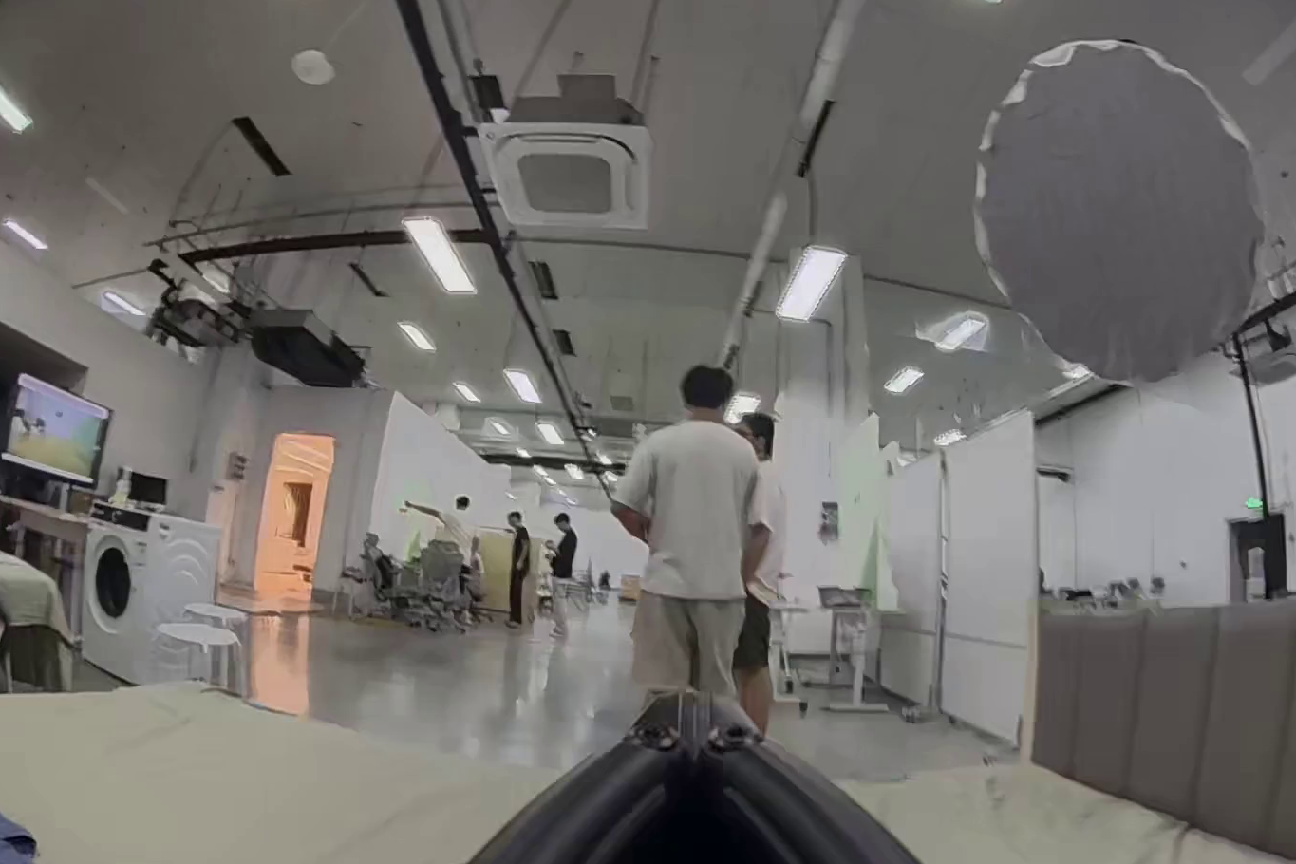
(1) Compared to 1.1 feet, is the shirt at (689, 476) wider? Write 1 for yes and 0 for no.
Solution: 1
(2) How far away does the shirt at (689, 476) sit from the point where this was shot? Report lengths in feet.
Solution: I'd estimate 7 feet.
